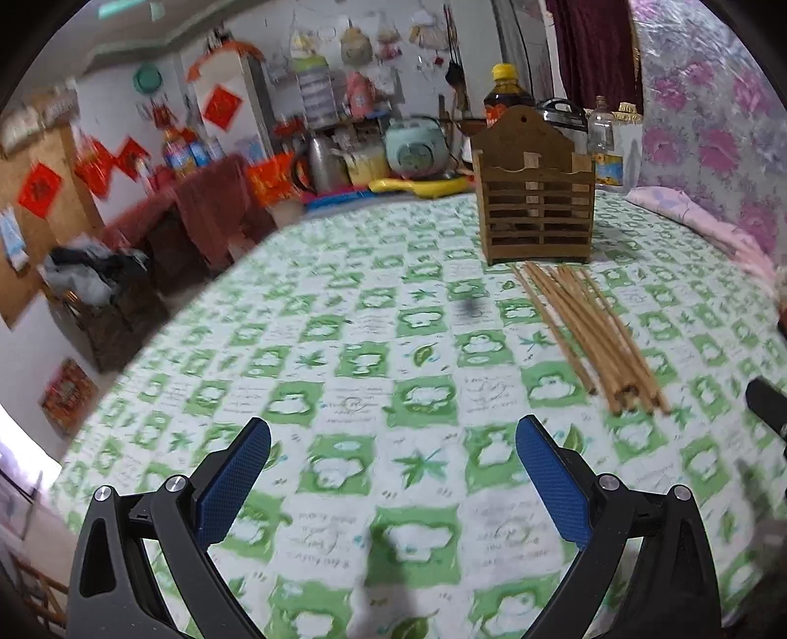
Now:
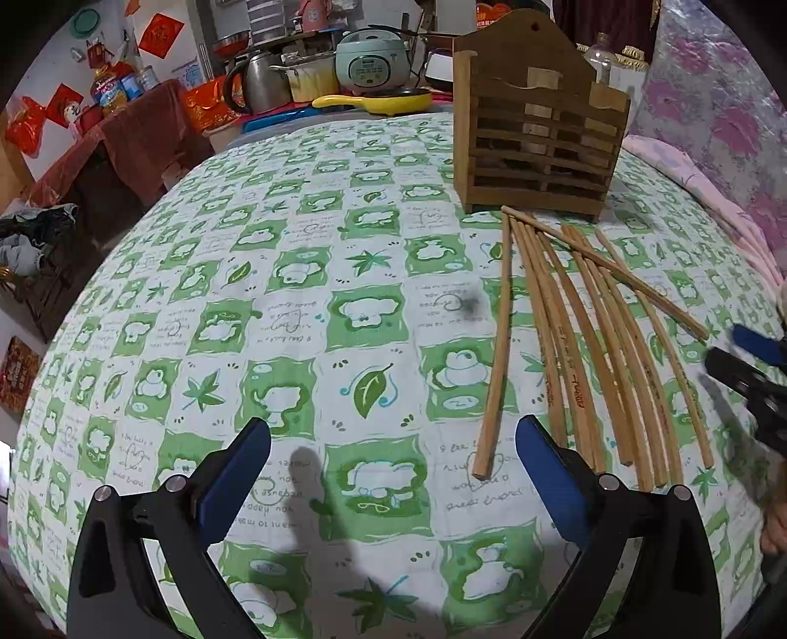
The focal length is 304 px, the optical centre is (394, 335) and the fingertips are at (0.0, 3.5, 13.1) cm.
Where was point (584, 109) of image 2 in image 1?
[560, 177]
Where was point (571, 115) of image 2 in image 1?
[552, 184]
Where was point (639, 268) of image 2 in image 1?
[619, 286]
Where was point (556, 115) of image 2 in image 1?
[541, 186]
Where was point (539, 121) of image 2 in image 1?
[531, 192]
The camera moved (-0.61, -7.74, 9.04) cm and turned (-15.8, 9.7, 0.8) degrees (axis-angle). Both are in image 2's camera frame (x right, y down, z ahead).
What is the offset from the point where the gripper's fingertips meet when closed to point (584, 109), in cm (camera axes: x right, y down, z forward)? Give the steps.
Match in image 1: (560, 177)
Lens distortion: too large to triangulate
Depth by eye ≈ 15.3 cm
Right of the camera ≈ 15.0 cm
Down from the camera ≈ -17.9 cm
From the fingertips = (right, down, depth) − fingertips = (15.0, -17.9, 15.3) − (0.0, 3.5, 13.1) = (15.0, -21.4, 2.2) cm
Between the fingers? no
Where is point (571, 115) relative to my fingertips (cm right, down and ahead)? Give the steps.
Match in image 1: (552, 184)
Lens distortion: too large to triangulate
Depth by eye ≈ 16.1 cm
Right of the camera ≈ 13.9 cm
Down from the camera ≈ -17.4 cm
From the fingertips = (right, down, depth) − fingertips = (13.9, -17.4, 16.1) − (0.0, 3.5, 13.1) = (13.9, -20.9, 3.0) cm
Between the fingers? no
